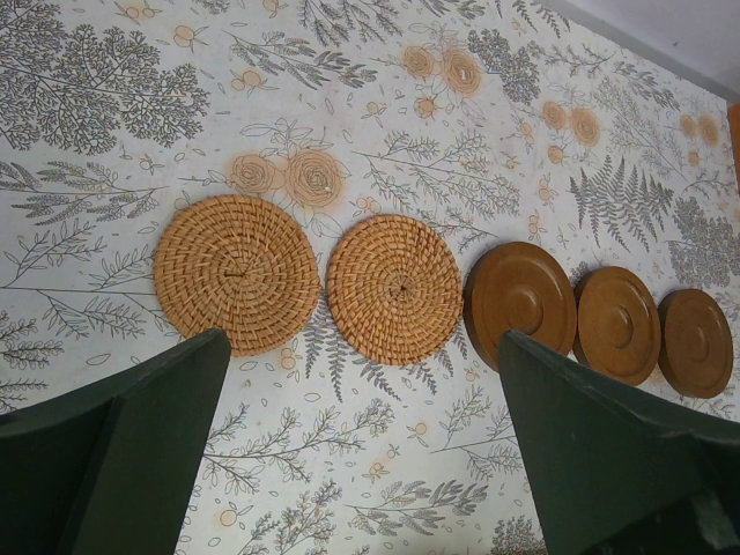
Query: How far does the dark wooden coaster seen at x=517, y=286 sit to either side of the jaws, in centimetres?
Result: right: 12.0 centimetres
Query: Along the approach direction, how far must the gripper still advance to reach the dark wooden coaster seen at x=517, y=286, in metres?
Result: around 0.147 metres
